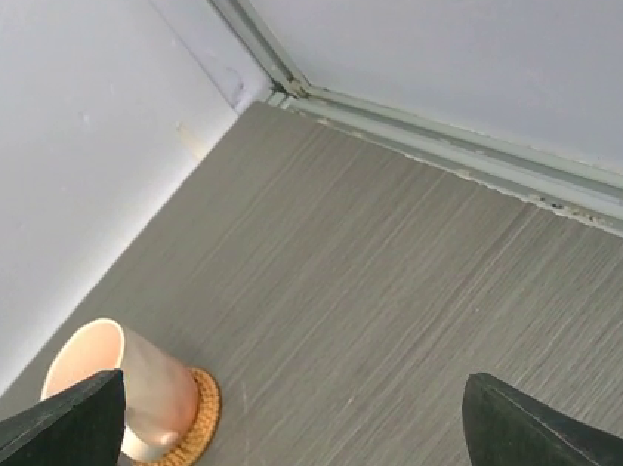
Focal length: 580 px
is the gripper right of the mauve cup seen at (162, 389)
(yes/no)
yes
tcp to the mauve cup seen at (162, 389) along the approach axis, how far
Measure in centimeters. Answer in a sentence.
Only counting the approach direction, the mauve cup seen at (162, 389) is forward of the fingertip plane by 15.0 cm.
